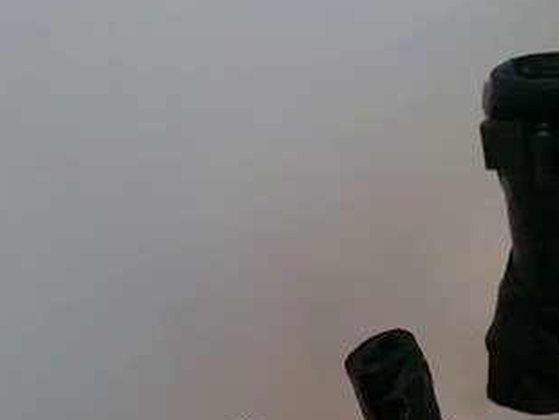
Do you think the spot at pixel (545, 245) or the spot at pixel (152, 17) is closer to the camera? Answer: spot at pixel (545, 245)
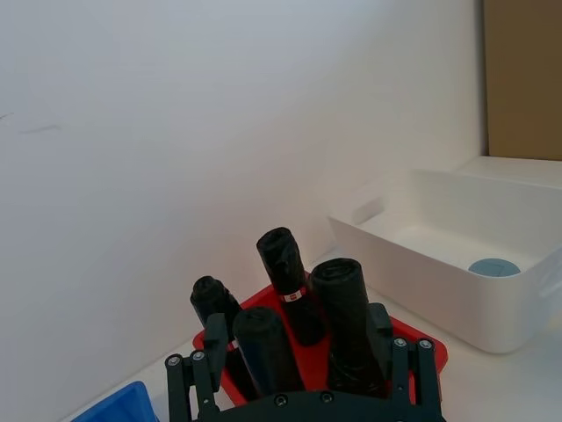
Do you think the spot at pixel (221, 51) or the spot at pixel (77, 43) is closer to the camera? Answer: spot at pixel (77, 43)
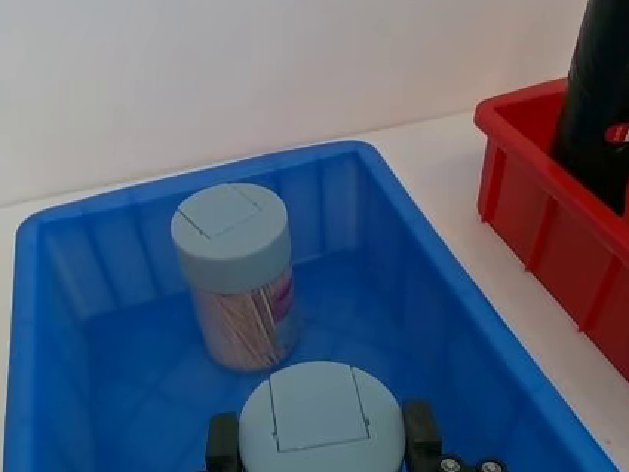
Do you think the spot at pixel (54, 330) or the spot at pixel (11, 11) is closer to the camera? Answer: spot at pixel (54, 330)
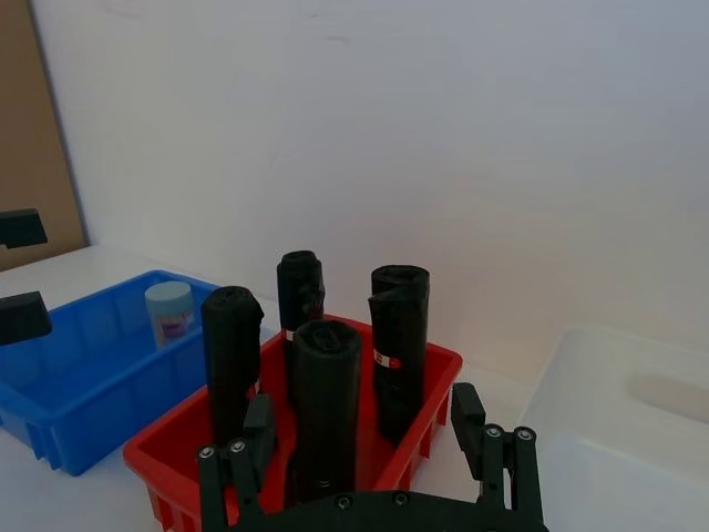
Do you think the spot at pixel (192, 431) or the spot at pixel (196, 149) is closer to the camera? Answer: spot at pixel (192, 431)
